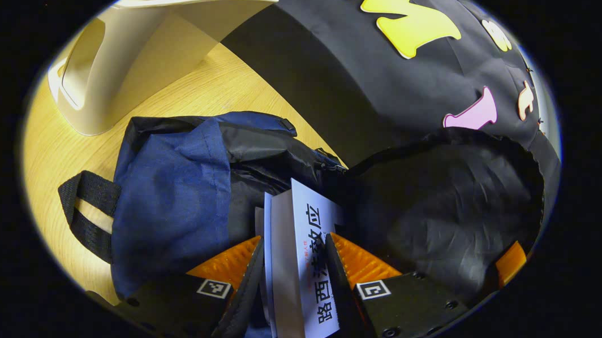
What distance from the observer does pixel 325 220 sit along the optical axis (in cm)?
15.9

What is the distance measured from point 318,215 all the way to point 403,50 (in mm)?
463

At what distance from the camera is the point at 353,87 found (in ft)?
1.249

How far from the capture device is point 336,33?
286mm

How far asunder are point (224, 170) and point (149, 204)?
76 mm

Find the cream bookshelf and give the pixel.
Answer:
[108,61]

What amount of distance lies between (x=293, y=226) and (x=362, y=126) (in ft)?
1.372

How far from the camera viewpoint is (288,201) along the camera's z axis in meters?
0.139

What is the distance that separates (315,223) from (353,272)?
0.065 metres

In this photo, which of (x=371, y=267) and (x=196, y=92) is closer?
(x=371, y=267)

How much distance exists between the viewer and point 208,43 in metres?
0.146

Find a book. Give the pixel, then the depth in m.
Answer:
(301, 265), 0.109 m

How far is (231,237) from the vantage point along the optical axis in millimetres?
138

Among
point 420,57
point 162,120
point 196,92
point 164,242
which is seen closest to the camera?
point 164,242

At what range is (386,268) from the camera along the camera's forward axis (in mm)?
84

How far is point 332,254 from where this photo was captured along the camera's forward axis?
11.2 cm

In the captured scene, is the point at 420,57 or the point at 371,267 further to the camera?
the point at 420,57

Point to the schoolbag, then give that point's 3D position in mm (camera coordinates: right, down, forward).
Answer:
(176,197), at (-89, 24, 104)

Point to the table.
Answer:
[52, 146]

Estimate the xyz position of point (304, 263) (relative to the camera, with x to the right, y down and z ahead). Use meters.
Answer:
(0.003, 0.077, 0.112)

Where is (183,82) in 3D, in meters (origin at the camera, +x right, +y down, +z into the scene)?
(-0.164, -0.136, 0.181)
